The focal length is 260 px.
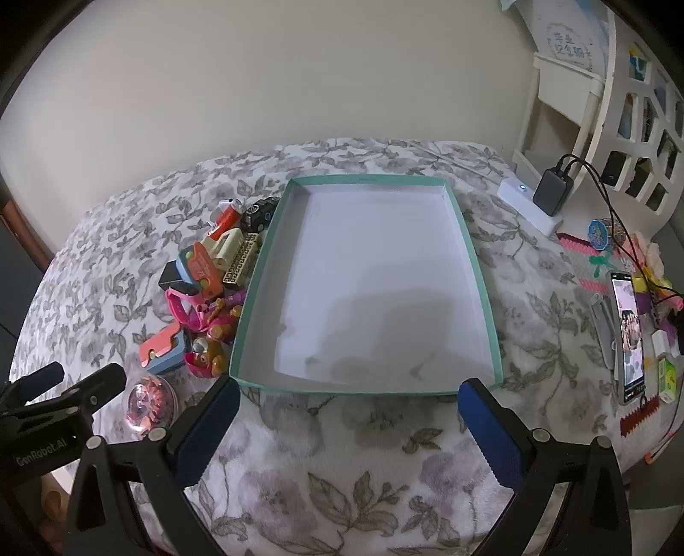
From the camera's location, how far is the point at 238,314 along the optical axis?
0.258 m

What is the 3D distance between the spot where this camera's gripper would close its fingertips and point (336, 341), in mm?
117

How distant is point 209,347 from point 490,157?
600 millimetres

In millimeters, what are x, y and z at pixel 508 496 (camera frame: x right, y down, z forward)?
(142, 172, 150)

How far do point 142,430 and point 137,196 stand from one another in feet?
1.953

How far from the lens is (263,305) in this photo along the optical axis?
26.9cm

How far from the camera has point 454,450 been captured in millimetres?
184

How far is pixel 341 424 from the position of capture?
0.675 ft

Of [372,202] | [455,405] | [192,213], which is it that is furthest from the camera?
[192,213]

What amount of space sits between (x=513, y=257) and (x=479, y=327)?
0.130 m

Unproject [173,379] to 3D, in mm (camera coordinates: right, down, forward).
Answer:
(-187, 84, 232)

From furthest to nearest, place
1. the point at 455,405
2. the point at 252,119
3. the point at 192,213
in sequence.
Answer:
the point at 252,119 → the point at 192,213 → the point at 455,405

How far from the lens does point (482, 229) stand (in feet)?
1.044

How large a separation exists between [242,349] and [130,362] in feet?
0.592

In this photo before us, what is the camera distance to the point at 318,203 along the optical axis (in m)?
0.358

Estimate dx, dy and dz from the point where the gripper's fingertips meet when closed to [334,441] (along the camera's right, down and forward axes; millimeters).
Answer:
(-11, 80, 69)

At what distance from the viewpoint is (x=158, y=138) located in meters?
0.444

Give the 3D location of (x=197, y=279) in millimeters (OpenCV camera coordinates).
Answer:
(-167, -24, 260)

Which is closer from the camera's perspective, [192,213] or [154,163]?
[192,213]

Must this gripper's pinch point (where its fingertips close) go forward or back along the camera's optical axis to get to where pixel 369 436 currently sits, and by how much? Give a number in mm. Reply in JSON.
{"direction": "forward", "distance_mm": 69}

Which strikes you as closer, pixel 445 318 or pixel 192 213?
pixel 445 318

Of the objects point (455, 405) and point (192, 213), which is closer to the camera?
point (455, 405)

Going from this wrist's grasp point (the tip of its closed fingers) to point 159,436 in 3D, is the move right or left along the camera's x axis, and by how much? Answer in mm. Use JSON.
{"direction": "left", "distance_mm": 63}

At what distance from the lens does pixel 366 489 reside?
173 mm

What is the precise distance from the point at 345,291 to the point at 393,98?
43.9cm

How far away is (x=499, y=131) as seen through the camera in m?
0.441

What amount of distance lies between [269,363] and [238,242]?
0.162 metres
